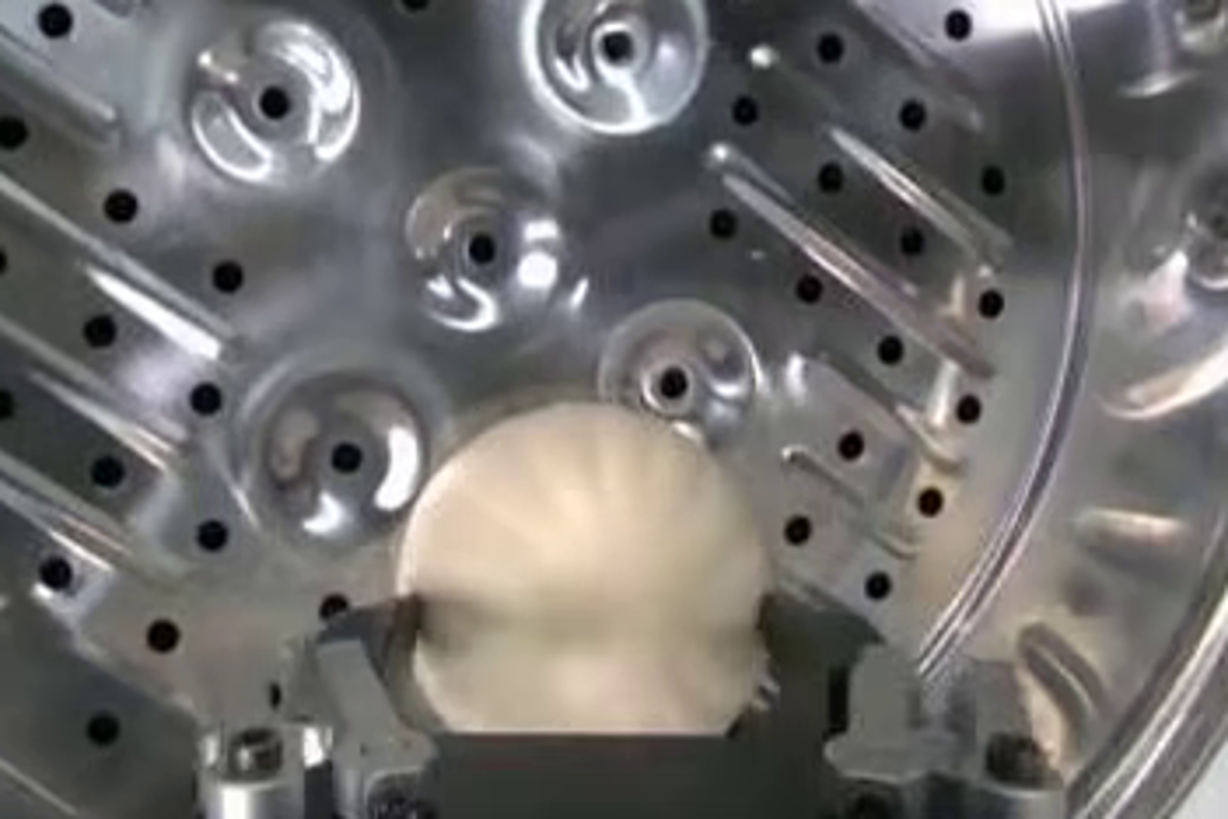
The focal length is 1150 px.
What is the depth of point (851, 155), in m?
0.25
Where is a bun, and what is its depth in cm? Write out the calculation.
Location: (575, 568)
Opposite edges: (397, 568), (767, 568)
Apparent size = 767 - 397 = 370 px
Actual size ~ 7.7 cm
Depth = focal length * actual size / apparent size = 1150 * 7.7 / 370 = 23.9 cm
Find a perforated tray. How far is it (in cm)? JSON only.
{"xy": [460, 92], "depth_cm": 23.4}
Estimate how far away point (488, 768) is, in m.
0.16
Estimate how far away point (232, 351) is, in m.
0.23
